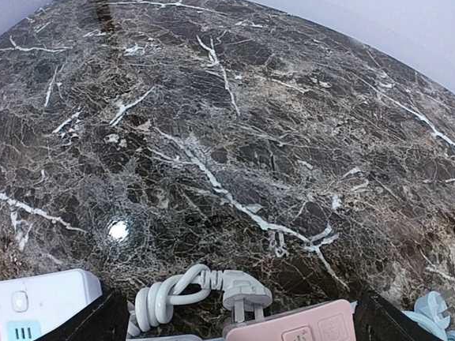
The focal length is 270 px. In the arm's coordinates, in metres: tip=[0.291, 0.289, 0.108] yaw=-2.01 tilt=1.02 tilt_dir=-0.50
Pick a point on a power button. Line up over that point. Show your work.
Power button: pixel (298, 340)
Spot straight below the gripper: (232, 316)
Error right in the picture: about 0.024 m
Error up in the picture: about -0.014 m
Picture right, in the arm's axes = (cos(yaw), sin(yaw)) = (cos(-2.01), sin(-2.01)) = (-0.425, -0.905)
Picture up, in the arm's axes = (-sin(yaw), cos(yaw)) = (0.905, -0.425)
Move = error right * picture right + error up * picture up = 0.024 * (-0.425, -0.905) + (-0.014) * (0.905, -0.425) = (-0.023, -0.016) m
Goal = tip + move = (0.291, 0.289) + (-0.023, -0.016) = (0.268, 0.273) m
Distance to move = sqrt((-0.023)^2 + (-0.016)^2) = 0.028 m
Lined up before the move (within 0.02 m)? 0.028 >= 0.02, so no
